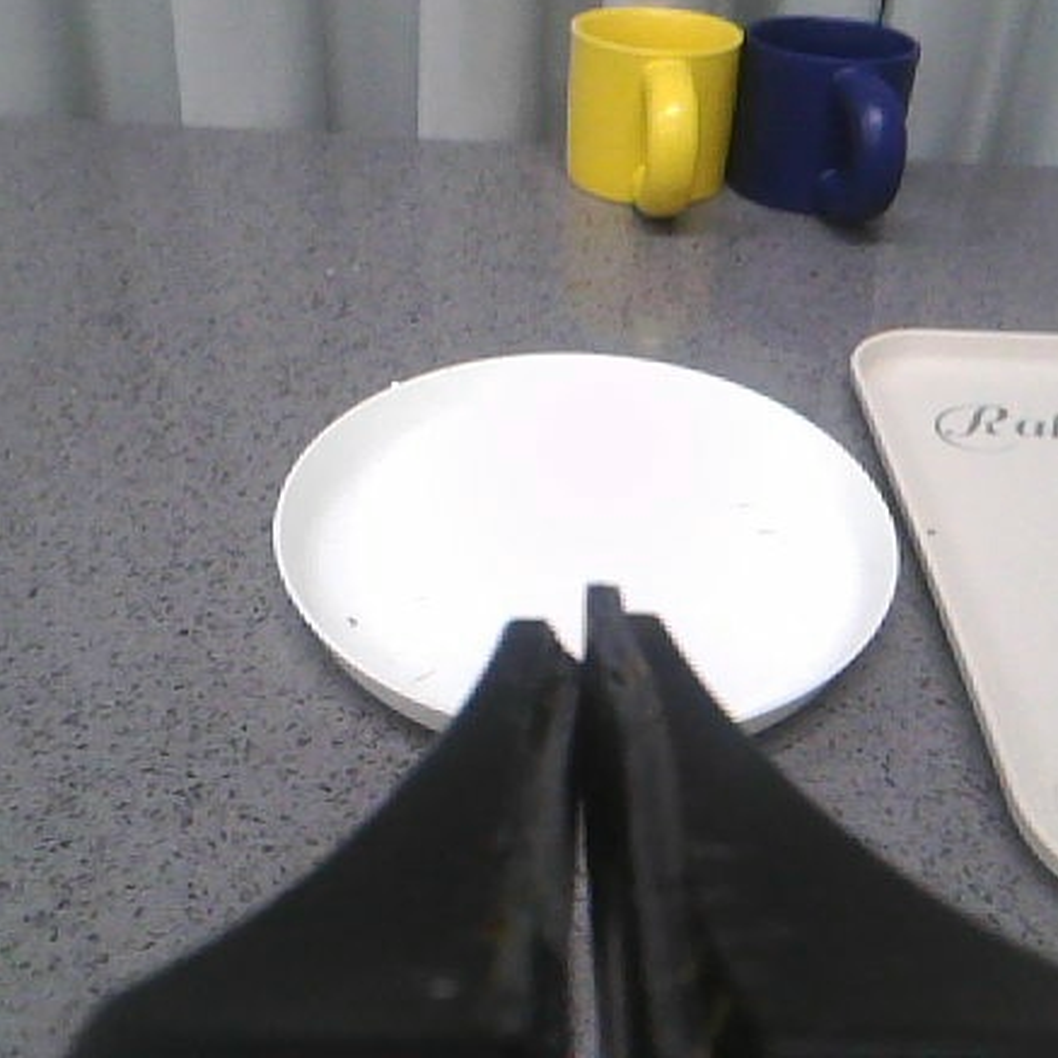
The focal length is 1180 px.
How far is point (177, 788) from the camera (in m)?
0.290
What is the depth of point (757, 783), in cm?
8.3
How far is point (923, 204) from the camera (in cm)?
63.4
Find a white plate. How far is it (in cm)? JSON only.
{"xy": [460, 508], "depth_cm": 39.0}
